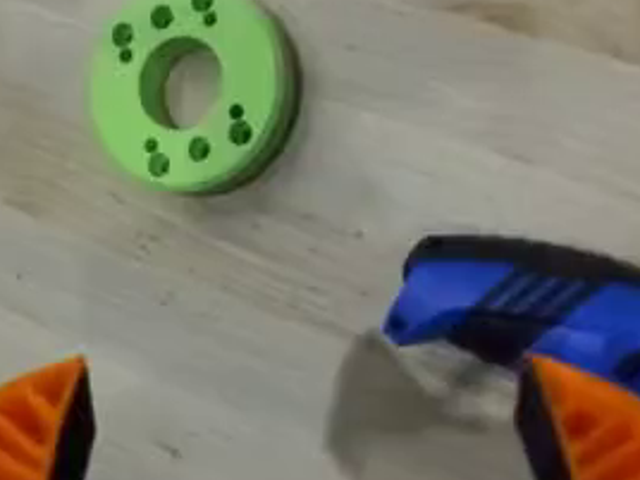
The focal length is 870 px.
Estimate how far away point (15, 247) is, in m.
0.412
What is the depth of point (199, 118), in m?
0.376
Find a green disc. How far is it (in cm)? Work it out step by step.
Position in the image: (192, 15)
Opposite edges: (89, 85), (297, 85)
Size in the image = 297 − 89 = 208 px
True size ≈ 9.0 cm
Distance = focal length × true size / size in the image = 870 × 9.0 / 208 = 37.6 cm
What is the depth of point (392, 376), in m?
0.357
